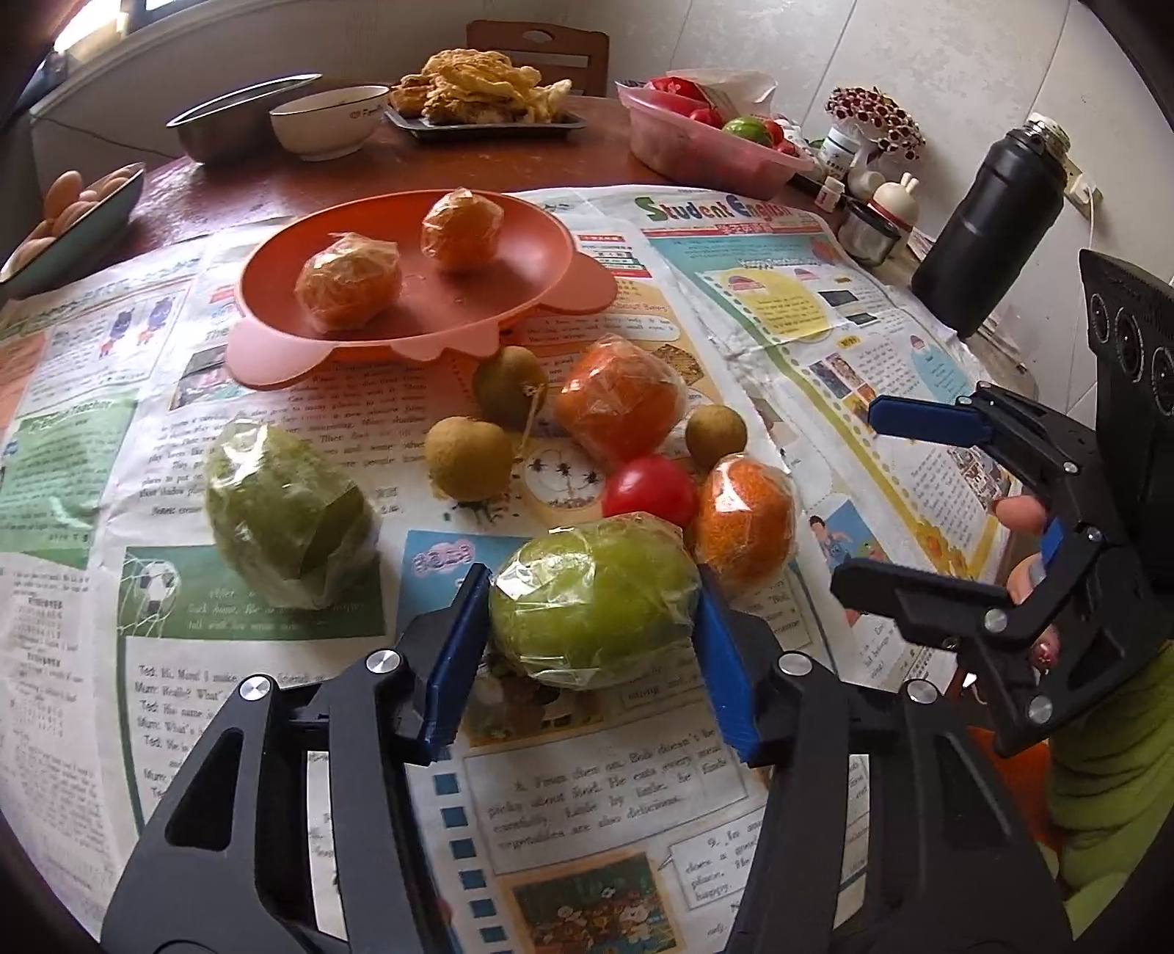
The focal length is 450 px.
Q1. need width of the wrapped green fruit
In cm, please. A rough figure will do.
A1. 5

Q2. Compute the norm of the vector from the wrapped green fruit seen at [593, 599] to the plate seen at [412, 287]. In cm, please. A rough figure will do.
A2. 17

Q3. depth from camera for the plate
In cm, please. A rough figure will do.
A3. 19

